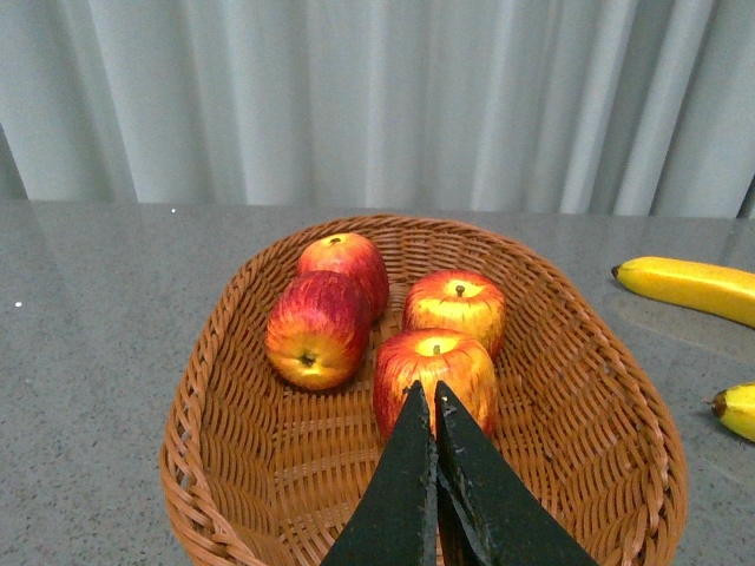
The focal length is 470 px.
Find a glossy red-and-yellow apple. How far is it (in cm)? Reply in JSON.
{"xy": [347, 252], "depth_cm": 33.9}
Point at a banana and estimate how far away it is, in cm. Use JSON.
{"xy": [716, 289], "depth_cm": 40.5}
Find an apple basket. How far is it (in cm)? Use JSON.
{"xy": [268, 462], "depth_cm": 25.6}
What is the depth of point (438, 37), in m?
0.558
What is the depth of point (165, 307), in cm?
41.6
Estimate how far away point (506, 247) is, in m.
0.378
